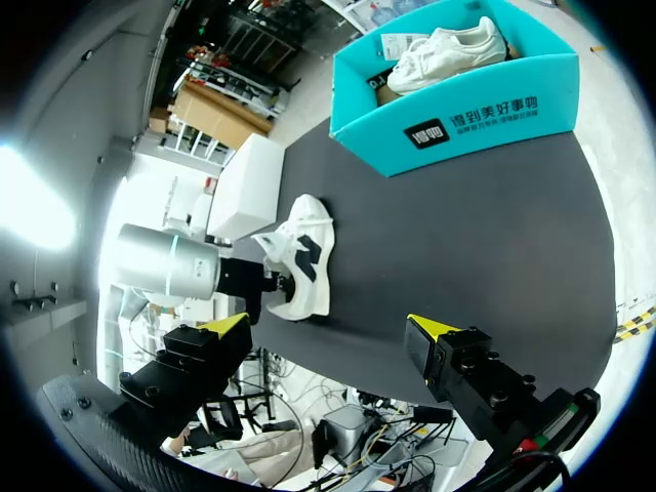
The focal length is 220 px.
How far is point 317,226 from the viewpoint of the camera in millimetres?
465

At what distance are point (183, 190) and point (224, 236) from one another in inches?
169.65

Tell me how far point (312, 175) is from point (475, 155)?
42.5 cm

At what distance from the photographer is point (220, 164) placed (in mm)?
4507

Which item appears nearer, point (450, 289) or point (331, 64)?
point (450, 289)

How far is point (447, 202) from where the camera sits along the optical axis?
12.10 inches

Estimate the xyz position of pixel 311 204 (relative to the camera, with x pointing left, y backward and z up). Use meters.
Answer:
(0.042, -0.480, 0.083)

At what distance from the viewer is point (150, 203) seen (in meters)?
3.383

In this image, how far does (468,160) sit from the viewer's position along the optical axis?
28.5 centimetres

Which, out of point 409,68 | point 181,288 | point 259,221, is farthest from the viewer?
point 259,221

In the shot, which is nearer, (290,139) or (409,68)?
(409,68)

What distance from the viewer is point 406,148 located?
303 mm

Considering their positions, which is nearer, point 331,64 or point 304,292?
point 304,292

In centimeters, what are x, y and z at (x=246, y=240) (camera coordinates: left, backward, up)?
(33.7, -83.8, 0.6)

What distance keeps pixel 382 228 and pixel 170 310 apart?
4.392m

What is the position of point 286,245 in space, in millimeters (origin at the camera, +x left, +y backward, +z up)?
(84, -420, -7)

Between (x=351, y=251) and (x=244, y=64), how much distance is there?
4.159 m

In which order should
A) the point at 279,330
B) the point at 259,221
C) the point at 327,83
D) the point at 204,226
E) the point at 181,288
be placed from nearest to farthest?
the point at 181,288 → the point at 279,330 → the point at 259,221 → the point at 204,226 → the point at 327,83

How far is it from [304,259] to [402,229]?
20.0cm

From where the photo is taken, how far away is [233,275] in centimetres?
32.7

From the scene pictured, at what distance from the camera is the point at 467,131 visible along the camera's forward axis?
9.29 inches

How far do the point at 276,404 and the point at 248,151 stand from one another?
2.206m

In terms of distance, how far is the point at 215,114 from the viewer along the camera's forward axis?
8.517 ft
